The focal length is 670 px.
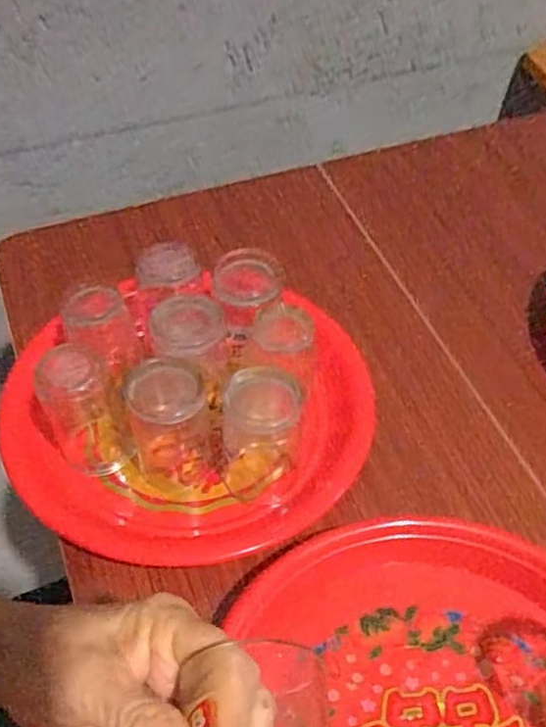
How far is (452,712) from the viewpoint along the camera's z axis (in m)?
0.352

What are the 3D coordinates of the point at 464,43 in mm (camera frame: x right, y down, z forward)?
(224, -361, 939)

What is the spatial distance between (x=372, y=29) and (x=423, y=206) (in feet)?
1.038

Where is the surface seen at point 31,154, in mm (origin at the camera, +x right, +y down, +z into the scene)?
(-274, -222, 817)

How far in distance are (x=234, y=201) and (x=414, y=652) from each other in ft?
1.543

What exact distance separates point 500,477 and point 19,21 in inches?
24.98

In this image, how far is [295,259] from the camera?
67.3 cm

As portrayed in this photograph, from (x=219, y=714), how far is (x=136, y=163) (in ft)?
2.541

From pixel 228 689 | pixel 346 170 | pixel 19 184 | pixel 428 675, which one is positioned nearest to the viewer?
pixel 228 689

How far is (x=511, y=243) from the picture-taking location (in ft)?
2.116

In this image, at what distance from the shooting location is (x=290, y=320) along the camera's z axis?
456mm

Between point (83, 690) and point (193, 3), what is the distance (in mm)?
751

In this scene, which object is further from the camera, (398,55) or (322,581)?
(398,55)

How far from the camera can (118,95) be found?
80.6 cm

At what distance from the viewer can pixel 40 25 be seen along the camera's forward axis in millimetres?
748

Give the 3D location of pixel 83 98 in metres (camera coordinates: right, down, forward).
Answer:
(-0.206, -0.269, 0.798)

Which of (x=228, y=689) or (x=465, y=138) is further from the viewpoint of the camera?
(x=465, y=138)

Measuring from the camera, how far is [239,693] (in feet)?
0.667

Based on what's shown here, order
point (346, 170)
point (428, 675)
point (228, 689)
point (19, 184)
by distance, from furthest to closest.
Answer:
point (19, 184), point (346, 170), point (428, 675), point (228, 689)

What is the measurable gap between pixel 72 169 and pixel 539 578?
696mm

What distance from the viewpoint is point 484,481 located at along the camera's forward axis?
19.20 inches

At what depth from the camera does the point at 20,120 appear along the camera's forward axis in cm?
79.0

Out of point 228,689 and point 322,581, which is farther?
point 322,581
